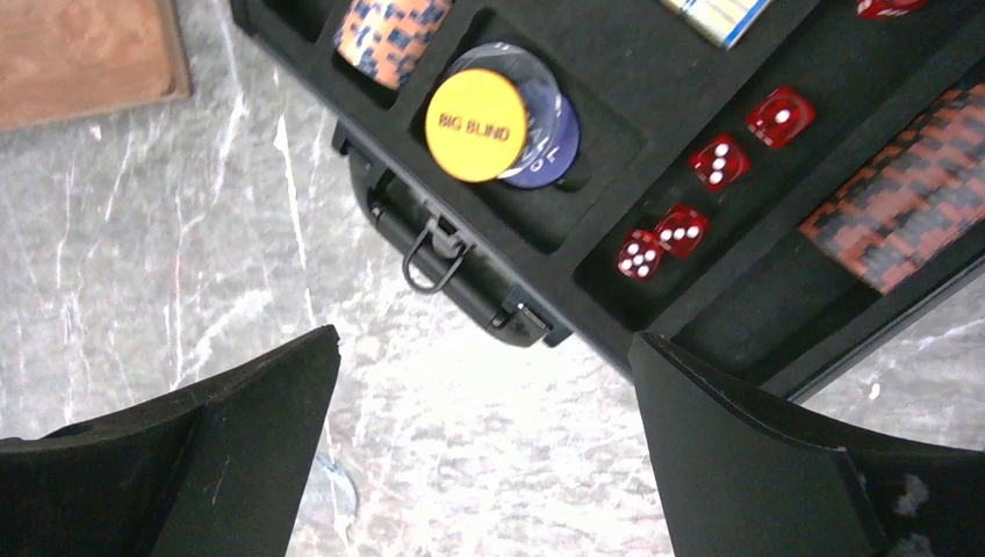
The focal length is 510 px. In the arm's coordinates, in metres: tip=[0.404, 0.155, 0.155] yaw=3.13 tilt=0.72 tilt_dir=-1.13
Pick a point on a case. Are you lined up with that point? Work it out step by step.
Case: pixel (757, 304)
Spot straight below the gripper: (560, 275)
Gap right in the image: about 0.085 m
Gap up in the image: about -0.012 m
Image right, in the arm's axes = (cos(yaw), sin(yaw)) = (cos(3.13), sin(3.13)) = (-1.000, 0.012)
Image up, in the arm's axes = (-sin(yaw), cos(yaw)) = (-0.012, -1.000)
Move = gap right * image right + gap up * image up = 0.085 * (-1.000, 0.012) + (-0.012) * (-0.012, -1.000) = (-0.085, 0.013) m
Goal = tip + move = (0.404, 0.155) + (-0.085, 0.013) = (0.319, 0.168) m
Distance to move = sqrt((-0.085)^2 + 0.013^2) = 0.086 m
Lined up (within 0.02 m)? 0.086 >= 0.02, so no
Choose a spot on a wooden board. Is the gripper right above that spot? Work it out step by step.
Wooden board: pixel (91, 51)
Spot straight below the gripper: (560, 275)
Gap right in the image: about -0.346 m
Gap up in the image: about 0.126 m
Image right, in the arm's axes = (cos(yaw), sin(yaw)) = (cos(3.13), sin(3.13)) = (-1.000, 0.012)
Image up, in the arm's axes = (-sin(yaw), cos(yaw)) = (-0.012, -1.000)
Move = gap right * image right + gap up * image up = -0.346 * (-1.000, 0.012) + 0.126 * (-0.012, -1.000) = (0.344, -0.130) m
Goal = tip + move = (0.404, 0.155) + (0.344, -0.130) = (0.748, 0.025) m
Distance to move = sqrt(0.344^2 + (-0.130)^2) = 0.368 m
Lined up (within 0.02 m)? 0.368 >= 0.02, so no
